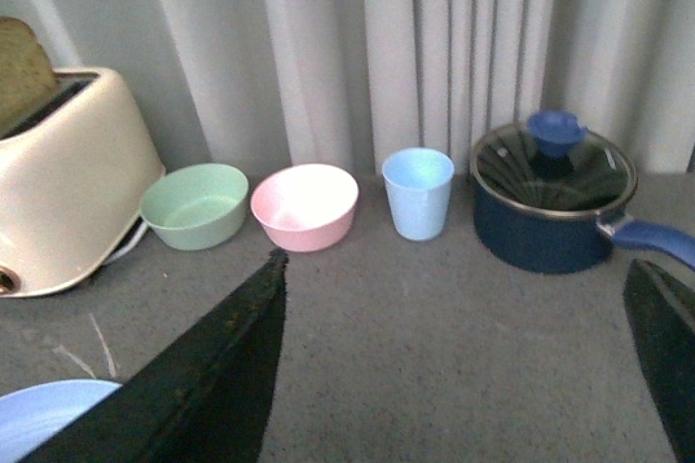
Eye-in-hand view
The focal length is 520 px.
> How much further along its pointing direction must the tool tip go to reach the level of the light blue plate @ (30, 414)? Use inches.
6.3 inches.
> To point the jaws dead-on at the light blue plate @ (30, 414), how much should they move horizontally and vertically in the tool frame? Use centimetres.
29.3 centimetres left, 28.9 centimetres down.
